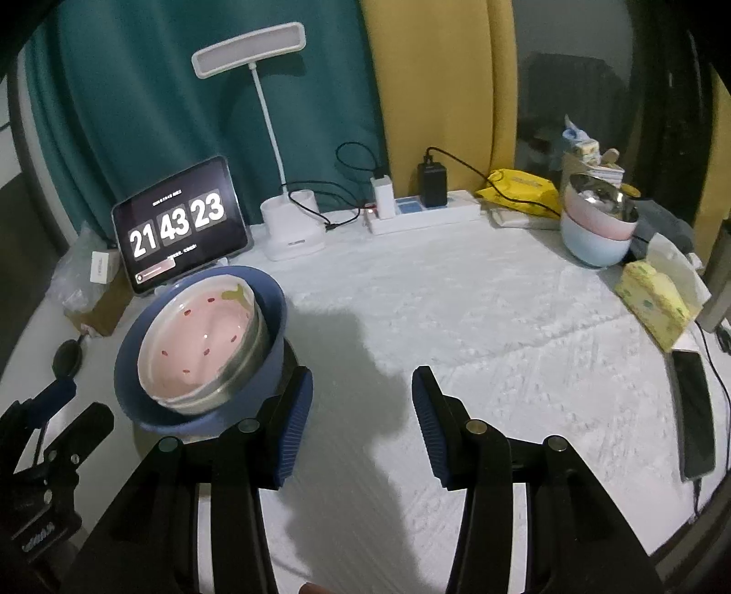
* **point (x=389, y=63) depth value:** 0.297 m
* **point (x=555, y=422)–point (x=389, y=63) distance:** 0.474 m
* **point (x=555, y=422) z distance from camera:** 0.185 m
* **point (x=508, y=363) z-depth:** 0.239 m
* **camera range to point (x=384, y=59):** 0.293 m
* **closer: point (x=342, y=271) or point (x=485, y=359):** point (x=485, y=359)
* **real distance point (x=508, y=363) to point (x=267, y=275):** 0.234 m
